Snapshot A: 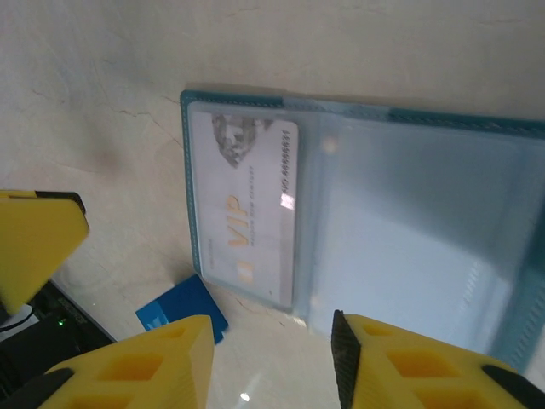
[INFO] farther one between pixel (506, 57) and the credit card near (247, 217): the credit card near (247, 217)
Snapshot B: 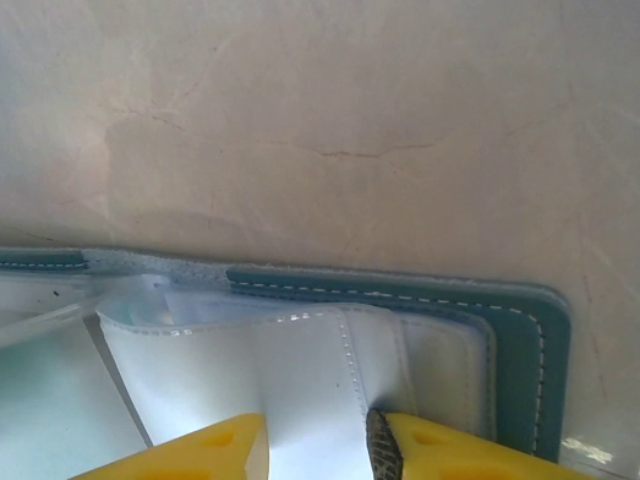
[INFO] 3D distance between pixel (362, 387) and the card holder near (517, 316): 2.9 cm
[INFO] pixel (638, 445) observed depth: 7.4 cm
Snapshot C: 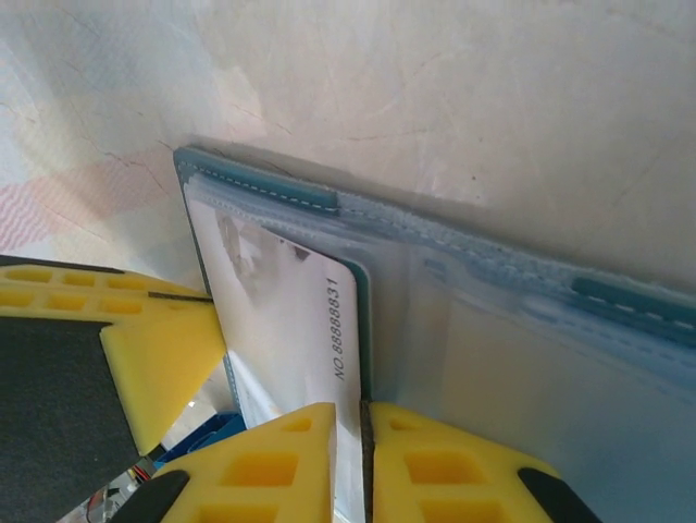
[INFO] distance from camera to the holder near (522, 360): 7.1 cm
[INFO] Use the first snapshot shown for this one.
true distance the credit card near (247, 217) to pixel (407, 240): 6.9 cm
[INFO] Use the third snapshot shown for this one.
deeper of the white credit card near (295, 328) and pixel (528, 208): the white credit card near (295, 328)
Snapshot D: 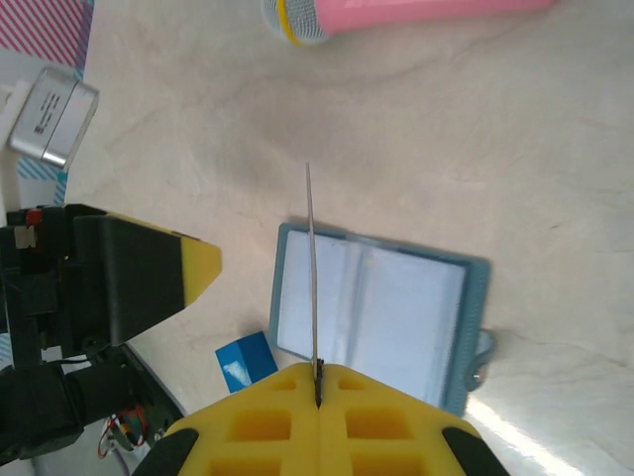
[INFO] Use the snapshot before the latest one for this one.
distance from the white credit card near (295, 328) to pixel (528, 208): 5.8 cm
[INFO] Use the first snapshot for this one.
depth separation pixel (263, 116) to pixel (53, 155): 14.1 cm
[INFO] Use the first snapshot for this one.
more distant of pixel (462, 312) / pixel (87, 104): pixel (87, 104)
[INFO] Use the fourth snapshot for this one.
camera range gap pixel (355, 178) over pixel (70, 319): 11.2 cm
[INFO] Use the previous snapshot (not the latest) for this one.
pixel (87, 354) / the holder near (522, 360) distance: 8.9 cm
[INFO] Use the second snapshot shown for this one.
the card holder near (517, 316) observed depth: 7.0 cm
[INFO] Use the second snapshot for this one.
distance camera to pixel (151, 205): 9.6 cm
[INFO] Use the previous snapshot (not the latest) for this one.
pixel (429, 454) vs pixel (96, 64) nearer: pixel (429, 454)
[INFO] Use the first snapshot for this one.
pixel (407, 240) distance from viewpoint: 11.4 cm
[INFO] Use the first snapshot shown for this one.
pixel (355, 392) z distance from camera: 7.2 cm
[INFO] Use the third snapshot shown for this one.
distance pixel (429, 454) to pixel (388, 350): 2.4 cm
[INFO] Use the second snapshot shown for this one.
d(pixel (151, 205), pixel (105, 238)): 2.0 cm
